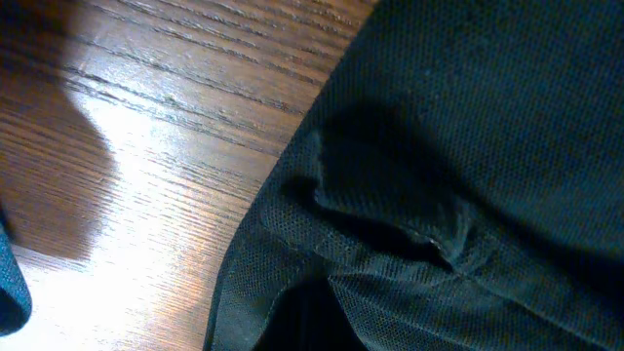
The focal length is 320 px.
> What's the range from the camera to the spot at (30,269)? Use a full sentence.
From the lens, the spot at (30,269) is about 11.9 cm away.
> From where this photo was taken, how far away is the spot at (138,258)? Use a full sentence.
The distance between the lens and the spot at (138,258) is 10.5 cm.
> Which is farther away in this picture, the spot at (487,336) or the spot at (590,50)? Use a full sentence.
Looking at the spot at (487,336) and the spot at (590,50), the one further back is the spot at (487,336).
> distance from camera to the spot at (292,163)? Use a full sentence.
The camera is separated from the spot at (292,163) by 7.3 cm.
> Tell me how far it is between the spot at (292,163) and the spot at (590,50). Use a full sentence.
The spot at (292,163) and the spot at (590,50) are 5.9 cm apart.
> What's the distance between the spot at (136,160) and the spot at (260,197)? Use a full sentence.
Taking depth into account, the spot at (136,160) and the spot at (260,197) are 3.4 cm apart.
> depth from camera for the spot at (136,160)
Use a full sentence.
In camera coordinates, the spot at (136,160) has a depth of 8.2 cm.
